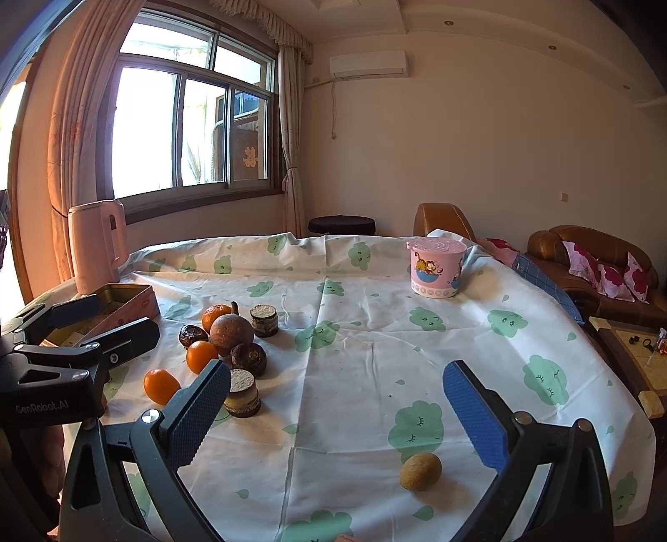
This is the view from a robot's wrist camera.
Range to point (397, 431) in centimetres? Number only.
17.5

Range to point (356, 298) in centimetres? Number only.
39.9

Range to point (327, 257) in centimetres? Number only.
49.8

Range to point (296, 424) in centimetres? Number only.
18.1

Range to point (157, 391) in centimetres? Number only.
17.2

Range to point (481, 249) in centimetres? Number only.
46.8

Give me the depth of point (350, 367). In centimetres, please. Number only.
25.1

